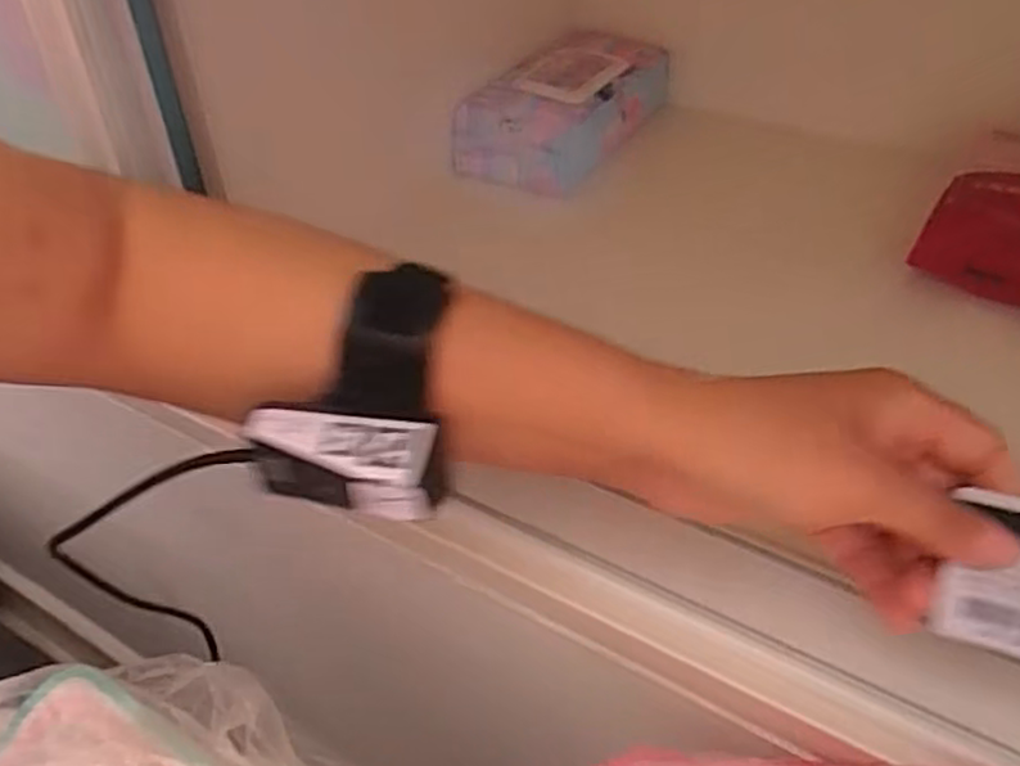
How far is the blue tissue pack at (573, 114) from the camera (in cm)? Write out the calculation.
Edges: (462, 176), (663, 47)
Actual size: about 19.4 cm
Apparent size = sqrt((663 - 462)^2 + (176 - 47)^2) = 239 px
Focal length: about 850 px
Distance = focal length * actual size / apparent size = 850 * 19.4 / 239 = 69.0 cm
